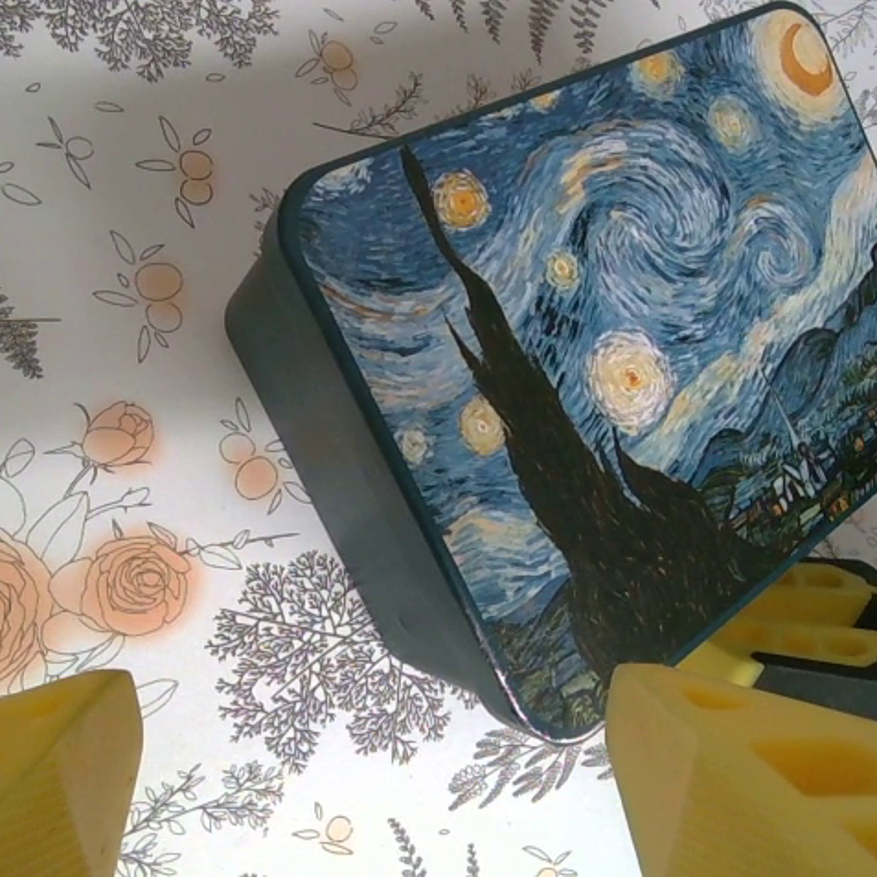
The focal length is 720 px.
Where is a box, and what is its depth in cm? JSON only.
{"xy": [633, 346], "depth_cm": 16.1}
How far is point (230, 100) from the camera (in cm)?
21.3
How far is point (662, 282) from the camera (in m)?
0.166
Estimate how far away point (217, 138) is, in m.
0.210
